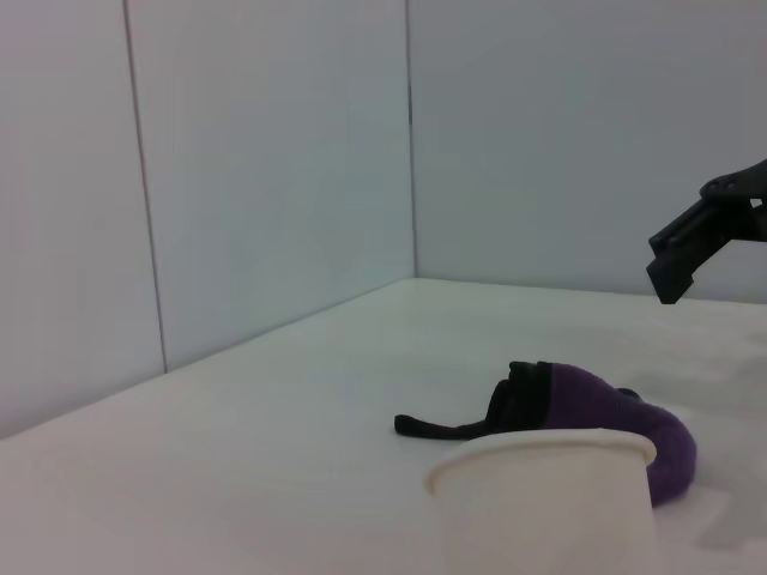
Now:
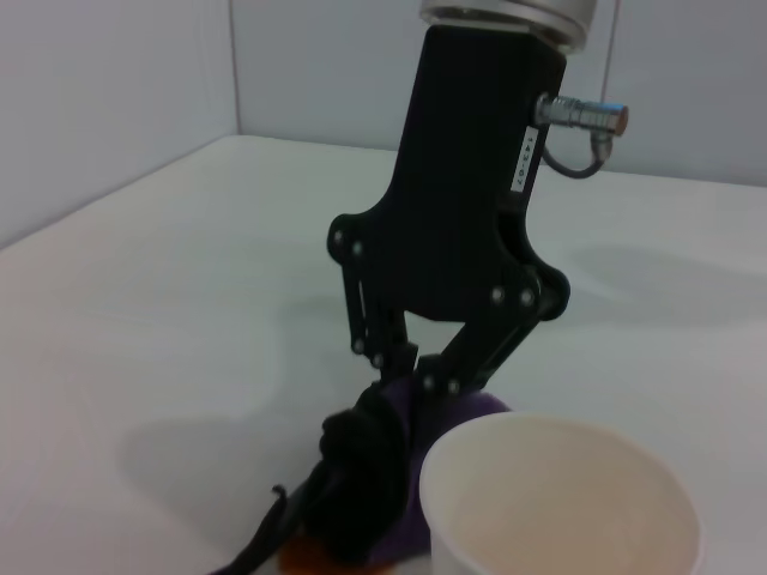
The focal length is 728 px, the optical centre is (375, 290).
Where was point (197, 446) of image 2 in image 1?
[325, 535]
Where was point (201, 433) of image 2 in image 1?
[332, 524]
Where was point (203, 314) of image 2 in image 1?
[353, 421]
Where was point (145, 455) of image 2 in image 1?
[275, 539]
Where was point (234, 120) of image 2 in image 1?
[412, 269]
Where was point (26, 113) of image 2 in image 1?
[224, 245]
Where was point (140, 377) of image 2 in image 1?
[285, 471]
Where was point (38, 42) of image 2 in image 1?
[239, 187]
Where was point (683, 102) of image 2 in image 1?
out of view
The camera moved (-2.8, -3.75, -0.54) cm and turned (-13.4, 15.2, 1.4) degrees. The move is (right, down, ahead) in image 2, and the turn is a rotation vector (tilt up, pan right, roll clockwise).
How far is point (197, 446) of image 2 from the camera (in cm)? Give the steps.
Same point in image 1: (325, 535)
Lens distortion: small
With the camera's turn undone = (325, 535) rotated by (13.4, -15.2, -1.4) degrees = (134, 367)
Shift in y = 367 - 446 = -79 px
Pixels from centre = 367 - 290 = 77 px
Depth = (focal length * move down - pixels from centre * move ahead) / shift = (728 * (-3.75) - 77 * (-0.54)) / (-79) = (-2730 - (-41.58)) / (-79) = -2688.42 / (-79) = 34.0 cm
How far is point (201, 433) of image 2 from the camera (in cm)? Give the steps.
Same point in image 1: (332, 524)
Lens distortion: small
With the camera's turn undone = (332, 524) rotated by (13.4, -15.2, -1.4) degrees = (140, 356)
Shift in y = 356 - 433 = -77 px
Pixels from centre = 356 - 290 = 66 px
Depth = (focal length * move down - pixels from centre * move ahead) / shift = (728 * (-3.75) - 66 * (-0.54)) / (-77) = (-2730 - (-35.64)) / (-77) = -2694.36 / (-77) = 35.0 cm
